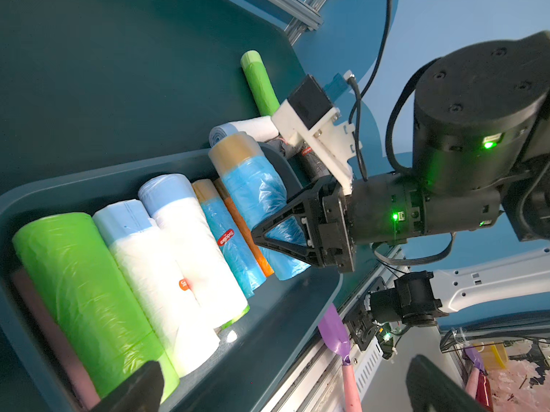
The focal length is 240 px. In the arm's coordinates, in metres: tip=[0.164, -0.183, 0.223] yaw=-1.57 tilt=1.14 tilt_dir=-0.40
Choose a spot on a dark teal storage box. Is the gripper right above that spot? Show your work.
Dark teal storage box: at (223, 393)
Going straight down, the gripper lands at: (140, 370)
Error right in the picture ~ 0.080 m
Error up in the picture ~ -0.019 m
Picture right, in the arm's axes = (cos(yaw), sin(yaw)) = (cos(-1.57), sin(-1.57)) = (0.001, -1.000)
Picture up, in the arm's axes = (-sin(yaw), cos(yaw)) = (1.000, 0.001)
Move = error right * picture right + error up * picture up = 0.080 * (0.001, -1.000) + (-0.019) * (1.000, 0.001) = (-0.019, -0.080) m
Goal = tip + move = (0.164, -0.183) + (-0.019, -0.080) = (0.145, -0.263) m
Length of the move = sqrt((-0.019)**2 + (-0.080)**2) = 0.082 m
Lined up (within 0.02 m)? 0.082 >= 0.02, so no
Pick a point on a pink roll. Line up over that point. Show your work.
Pink roll: at (83, 387)
Going straight down, the gripper lands at: (140, 370)
Error right in the picture ~ -0.046 m
Error up in the picture ~ -0.010 m
Picture right, in the arm's axes = (cos(yaw), sin(yaw)) = (cos(-1.57), sin(-1.57)) = (0.001, -1.000)
Picture up, in the arm's axes = (-sin(yaw), cos(yaw)) = (1.000, 0.001)
Move = error right * picture right + error up * picture up = -0.046 * (0.001, -1.000) + (-0.010) * (1.000, 0.001) = (-0.010, 0.046) m
Goal = tip + move = (0.164, -0.183) + (-0.010, 0.046) = (0.154, -0.137) m
Length of the move = sqrt((-0.010)**2 + 0.046**2) = 0.047 m
Lined up before the move (within 0.02 m)? 0.047 >= 0.02, so no
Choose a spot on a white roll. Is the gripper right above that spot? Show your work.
White roll: at (168, 196)
Going straight down, the gripper lands at: (140, 370)
Error right in the picture ~ -0.031 m, after correcting for the viewing angle (in raw pixels, the point is right of the landing spot)
Error up in the picture ~ 0.131 m
Picture right, in the arm's axes = (cos(yaw), sin(yaw)) = (cos(-1.57), sin(-1.57)) = (0.001, -1.000)
Picture up, in the arm's axes = (-sin(yaw), cos(yaw)) = (1.000, 0.001)
Move = error right * picture right + error up * picture up = -0.031 * (0.001, -1.000) + 0.131 * (1.000, 0.001) = (0.131, 0.031) m
Goal = tip + move = (0.164, -0.183) + (0.131, 0.031) = (0.295, -0.152) m
Length of the move = sqrt(0.131**2 + 0.031**2) = 0.135 m
Lined up (within 0.02 m)? 0.135 >= 0.02, so no
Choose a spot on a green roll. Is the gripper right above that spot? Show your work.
Green roll: at (64, 255)
Going straight down, the gripper lands at: (140, 370)
Error right in the picture ~ -0.083 m
Error up in the picture ~ 0.062 m
Picture right, in the arm's axes = (cos(yaw), sin(yaw)) = (cos(-1.57), sin(-1.57)) = (0.001, -1.000)
Picture up, in the arm's axes = (-sin(yaw), cos(yaw)) = (1.000, 0.001)
Move = error right * picture right + error up * picture up = -0.083 * (0.001, -1.000) + 0.062 * (1.000, 0.001) = (0.062, 0.083) m
Goal = tip + move = (0.164, -0.183) + (0.062, 0.083) = (0.226, -0.100) m
Length of the move = sqrt(0.062**2 + 0.083**2) = 0.104 m
Lined up (within 0.02 m)? 0.104 >= 0.02, so no
